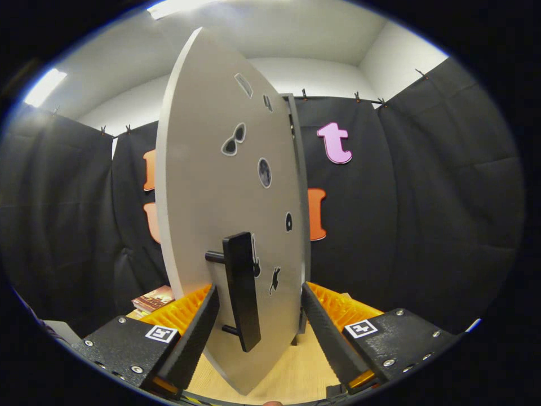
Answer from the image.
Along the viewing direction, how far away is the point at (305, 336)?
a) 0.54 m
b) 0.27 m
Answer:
a)
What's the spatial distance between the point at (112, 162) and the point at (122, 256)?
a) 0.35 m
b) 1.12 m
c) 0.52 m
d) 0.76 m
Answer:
d)
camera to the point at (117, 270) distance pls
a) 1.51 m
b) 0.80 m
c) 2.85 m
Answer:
b)
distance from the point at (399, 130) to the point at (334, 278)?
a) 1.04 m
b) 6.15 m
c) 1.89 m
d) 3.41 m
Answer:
a)
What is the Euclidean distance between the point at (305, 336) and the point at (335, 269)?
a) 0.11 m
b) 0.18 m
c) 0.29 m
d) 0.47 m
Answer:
d)
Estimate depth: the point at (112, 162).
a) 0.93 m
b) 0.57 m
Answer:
a)
